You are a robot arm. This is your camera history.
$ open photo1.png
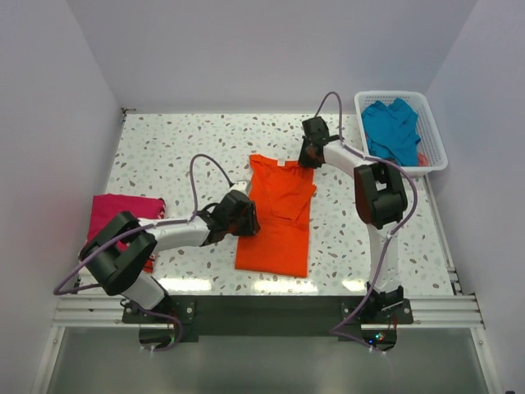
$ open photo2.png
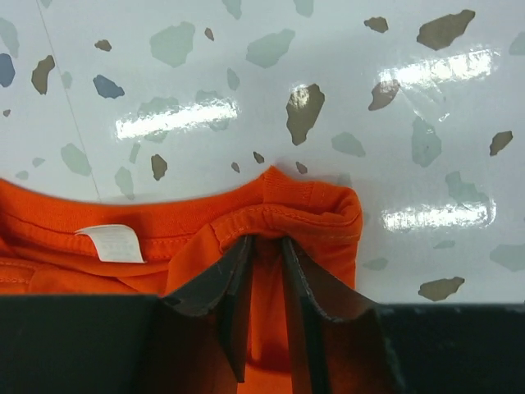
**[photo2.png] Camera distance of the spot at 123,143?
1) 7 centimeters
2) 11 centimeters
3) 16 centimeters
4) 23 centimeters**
3) 16 centimeters

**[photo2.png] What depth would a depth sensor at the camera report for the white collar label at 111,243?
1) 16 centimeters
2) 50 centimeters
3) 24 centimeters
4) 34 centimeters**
1) 16 centimeters

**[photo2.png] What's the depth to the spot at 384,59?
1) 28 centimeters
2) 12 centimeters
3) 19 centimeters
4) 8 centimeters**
2) 12 centimeters

